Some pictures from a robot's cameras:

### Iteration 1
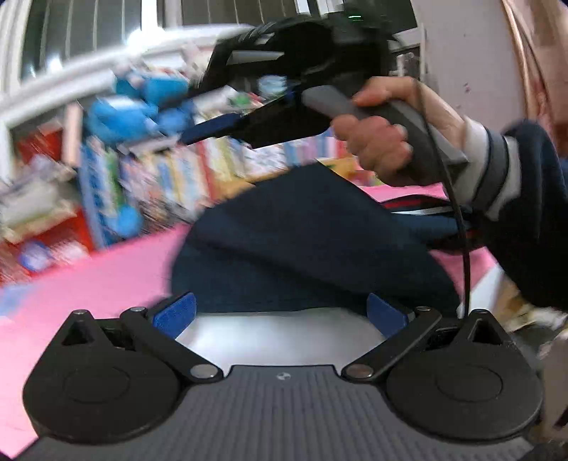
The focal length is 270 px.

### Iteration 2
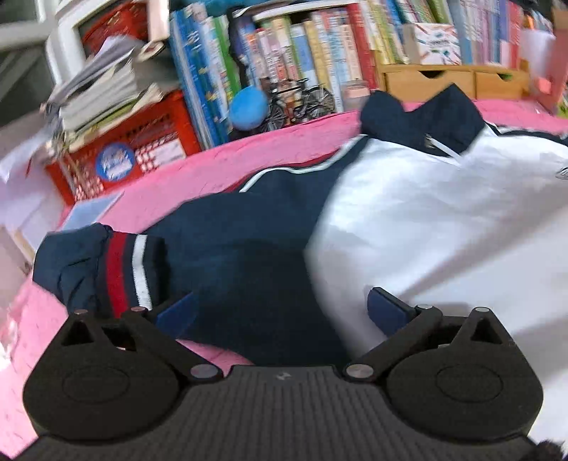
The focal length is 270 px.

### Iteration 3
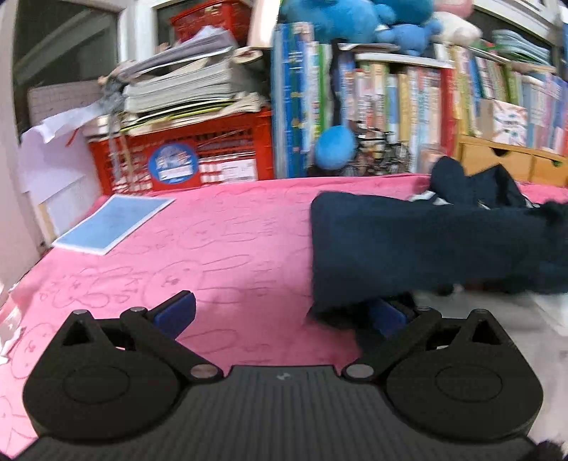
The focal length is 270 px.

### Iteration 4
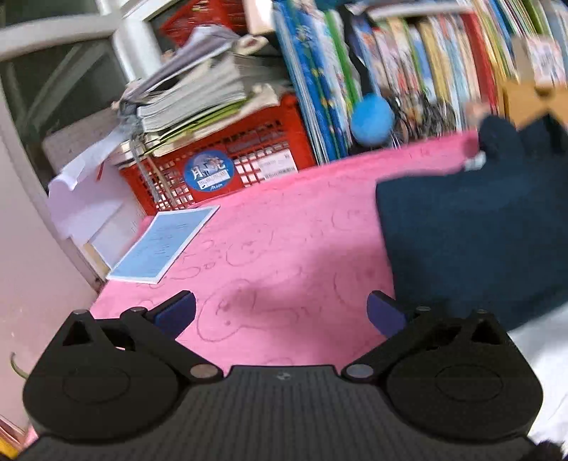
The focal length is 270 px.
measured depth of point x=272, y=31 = 31.1 centimeters
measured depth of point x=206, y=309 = 24.3 centimeters
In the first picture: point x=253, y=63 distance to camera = 15.2 centimeters
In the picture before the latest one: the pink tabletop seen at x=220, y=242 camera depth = 29.6 centimeters
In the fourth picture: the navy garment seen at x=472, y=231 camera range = 18.6 centimeters
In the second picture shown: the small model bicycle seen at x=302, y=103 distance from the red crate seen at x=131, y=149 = 34.2 centimeters
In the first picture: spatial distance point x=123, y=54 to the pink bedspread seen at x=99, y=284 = 71.3 centimeters
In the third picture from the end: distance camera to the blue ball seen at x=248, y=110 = 41.0 centimeters
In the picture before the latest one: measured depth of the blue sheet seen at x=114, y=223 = 36.2 centimeters
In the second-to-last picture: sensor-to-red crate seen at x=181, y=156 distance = 43.5 centimeters
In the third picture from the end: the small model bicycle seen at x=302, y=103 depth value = 46.9 centimeters
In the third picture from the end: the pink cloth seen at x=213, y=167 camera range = 39.6 centimeters
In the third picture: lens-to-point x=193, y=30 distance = 35.7 centimeters
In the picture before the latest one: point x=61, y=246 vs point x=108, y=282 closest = point x=108, y=282
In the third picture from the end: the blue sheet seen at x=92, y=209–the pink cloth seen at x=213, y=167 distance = 27.3 centimeters
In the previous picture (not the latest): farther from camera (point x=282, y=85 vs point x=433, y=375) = point x=282, y=85
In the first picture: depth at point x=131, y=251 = 56.4 centimeters
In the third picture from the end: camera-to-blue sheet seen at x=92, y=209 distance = 42.1 centimeters
